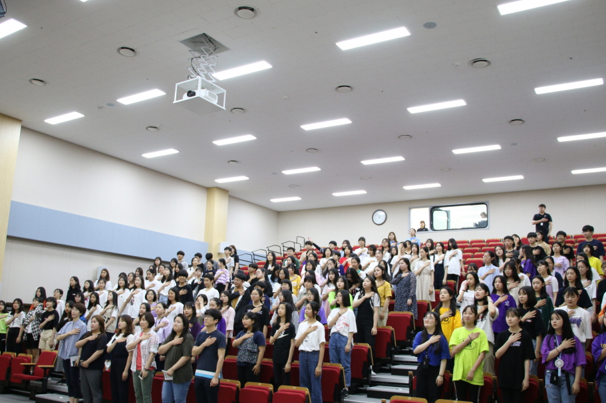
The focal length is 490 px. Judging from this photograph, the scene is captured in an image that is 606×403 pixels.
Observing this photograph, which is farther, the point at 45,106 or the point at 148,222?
the point at 148,222

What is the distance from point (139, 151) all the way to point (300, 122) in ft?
16.3

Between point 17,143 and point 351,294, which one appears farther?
point 17,143

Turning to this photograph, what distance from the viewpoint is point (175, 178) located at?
619 inches

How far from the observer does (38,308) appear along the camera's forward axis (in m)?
9.37

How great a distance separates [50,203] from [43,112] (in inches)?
94.2

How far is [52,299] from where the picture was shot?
932 centimetres

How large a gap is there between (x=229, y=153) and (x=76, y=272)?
16.3 feet

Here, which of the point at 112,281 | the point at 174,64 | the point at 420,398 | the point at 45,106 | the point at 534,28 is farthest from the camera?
the point at 112,281

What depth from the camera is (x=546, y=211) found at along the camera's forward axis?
616 inches

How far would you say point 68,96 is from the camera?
32.7 ft

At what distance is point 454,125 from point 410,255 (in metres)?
3.08

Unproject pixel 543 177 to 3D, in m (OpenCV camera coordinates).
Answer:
(7.17, -0.70, 14.52)

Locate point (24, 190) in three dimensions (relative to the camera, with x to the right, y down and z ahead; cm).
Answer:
(-651, -25, 1136)

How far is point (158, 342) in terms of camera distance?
21.4 feet

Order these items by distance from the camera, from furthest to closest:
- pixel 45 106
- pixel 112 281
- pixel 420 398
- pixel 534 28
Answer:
1. pixel 112 281
2. pixel 45 106
3. pixel 534 28
4. pixel 420 398

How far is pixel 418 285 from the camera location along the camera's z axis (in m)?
9.02

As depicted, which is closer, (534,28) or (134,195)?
(534,28)

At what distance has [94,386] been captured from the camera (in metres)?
6.78

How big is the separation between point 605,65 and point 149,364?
8.34 m

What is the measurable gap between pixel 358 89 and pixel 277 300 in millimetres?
4254

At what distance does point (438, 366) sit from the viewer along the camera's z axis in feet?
17.3

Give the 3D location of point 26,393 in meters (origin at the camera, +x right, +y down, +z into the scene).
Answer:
(-4.94, 3.44, 8.64)
